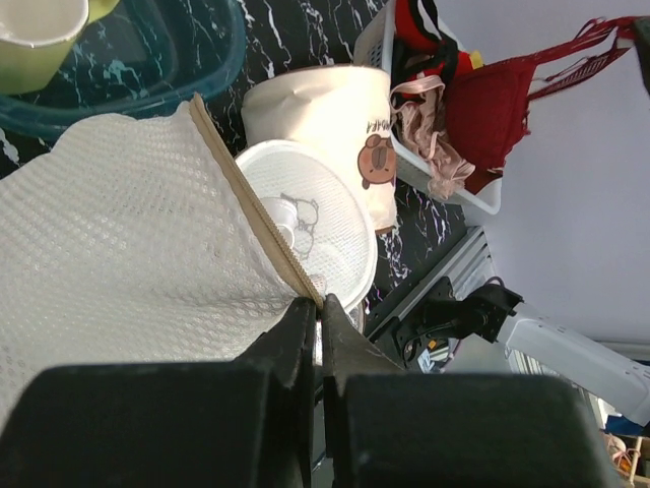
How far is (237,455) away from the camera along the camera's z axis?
30 millimetres

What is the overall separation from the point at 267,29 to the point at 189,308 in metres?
0.457

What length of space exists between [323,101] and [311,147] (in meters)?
0.044

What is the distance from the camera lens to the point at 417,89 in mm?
499

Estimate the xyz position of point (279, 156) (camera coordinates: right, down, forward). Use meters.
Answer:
(-0.040, -0.078, 0.336)

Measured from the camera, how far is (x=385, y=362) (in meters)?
0.085

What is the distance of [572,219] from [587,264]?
0.101 m

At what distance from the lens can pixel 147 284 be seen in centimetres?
16.4

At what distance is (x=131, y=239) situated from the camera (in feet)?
0.552

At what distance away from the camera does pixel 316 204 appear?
357 millimetres

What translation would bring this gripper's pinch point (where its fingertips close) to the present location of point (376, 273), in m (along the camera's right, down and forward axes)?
(0.078, 0.021, 0.461)

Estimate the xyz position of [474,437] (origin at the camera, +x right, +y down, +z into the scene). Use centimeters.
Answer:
(1.2, 1.5, 3.1)

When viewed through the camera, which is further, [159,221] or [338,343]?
[159,221]

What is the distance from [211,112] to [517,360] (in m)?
0.891

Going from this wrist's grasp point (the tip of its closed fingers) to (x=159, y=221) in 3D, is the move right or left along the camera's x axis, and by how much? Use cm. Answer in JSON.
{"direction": "left", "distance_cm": 6.8}

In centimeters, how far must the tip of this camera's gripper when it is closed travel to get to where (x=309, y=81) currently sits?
26.7

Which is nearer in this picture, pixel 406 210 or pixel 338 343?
pixel 338 343

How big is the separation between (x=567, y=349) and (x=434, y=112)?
0.367 meters

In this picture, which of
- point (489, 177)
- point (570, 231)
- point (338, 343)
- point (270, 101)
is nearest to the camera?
point (338, 343)

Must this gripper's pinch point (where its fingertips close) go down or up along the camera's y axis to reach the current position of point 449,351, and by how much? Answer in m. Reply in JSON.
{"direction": "down", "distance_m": 0.170}

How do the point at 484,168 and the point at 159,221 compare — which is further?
the point at 484,168

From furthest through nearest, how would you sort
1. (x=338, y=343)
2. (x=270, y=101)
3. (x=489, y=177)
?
(x=489, y=177)
(x=270, y=101)
(x=338, y=343)

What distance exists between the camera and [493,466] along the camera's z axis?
0.030 metres

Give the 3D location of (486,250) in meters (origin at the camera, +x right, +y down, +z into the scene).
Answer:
(0.363, 0.006, 0.894)

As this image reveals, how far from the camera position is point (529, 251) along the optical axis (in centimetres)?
84.7

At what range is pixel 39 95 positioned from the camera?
320 mm

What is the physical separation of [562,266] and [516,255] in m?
0.091
